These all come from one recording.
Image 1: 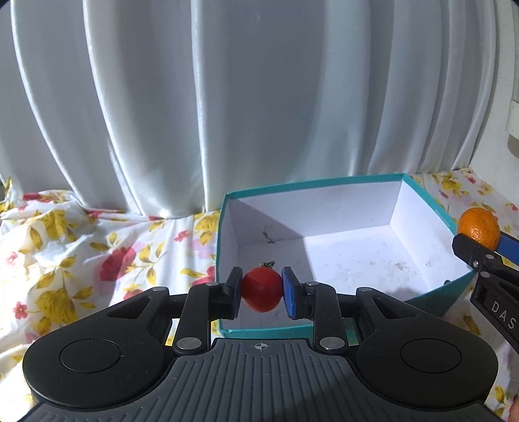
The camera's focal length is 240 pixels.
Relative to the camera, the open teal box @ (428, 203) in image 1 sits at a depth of 288 millimeters.
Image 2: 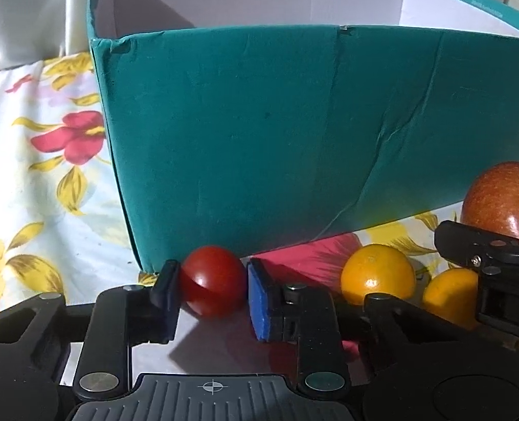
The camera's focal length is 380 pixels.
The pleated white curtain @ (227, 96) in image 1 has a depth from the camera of 337 millimeters.
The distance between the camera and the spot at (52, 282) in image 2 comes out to 155 millimeters.
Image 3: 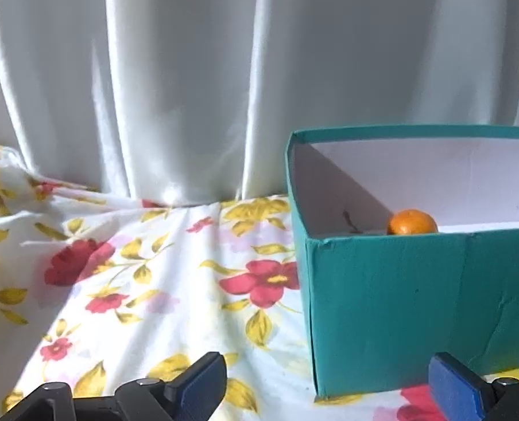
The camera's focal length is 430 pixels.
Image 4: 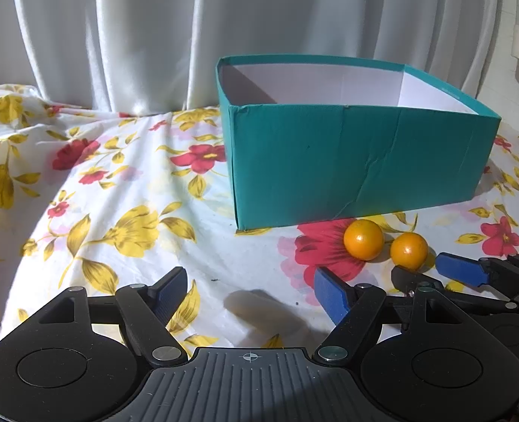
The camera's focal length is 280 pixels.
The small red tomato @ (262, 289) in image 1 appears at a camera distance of 129 millimeters.
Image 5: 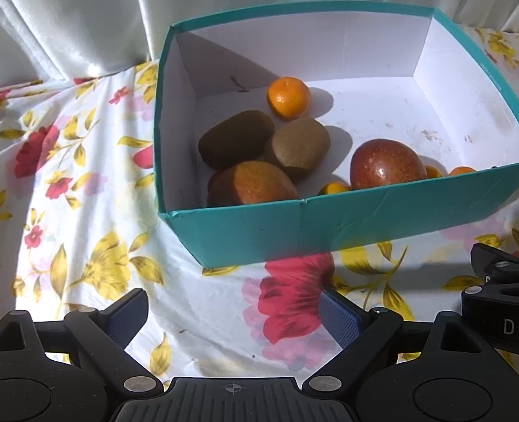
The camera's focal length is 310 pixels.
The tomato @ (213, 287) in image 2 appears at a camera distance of 135 millimeters.
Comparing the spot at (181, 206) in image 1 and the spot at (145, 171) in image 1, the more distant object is the spot at (181, 206) in image 1.
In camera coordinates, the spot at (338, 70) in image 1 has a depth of 345 millimeters.
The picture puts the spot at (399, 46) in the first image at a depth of 306 millimeters.
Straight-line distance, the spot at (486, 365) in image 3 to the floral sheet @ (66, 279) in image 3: 379 millimeters.
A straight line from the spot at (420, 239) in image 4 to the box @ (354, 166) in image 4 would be 78 millimeters long.
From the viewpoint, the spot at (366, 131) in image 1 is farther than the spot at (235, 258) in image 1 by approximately 73 millimeters.
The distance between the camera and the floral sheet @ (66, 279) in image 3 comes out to 400 millimeters.
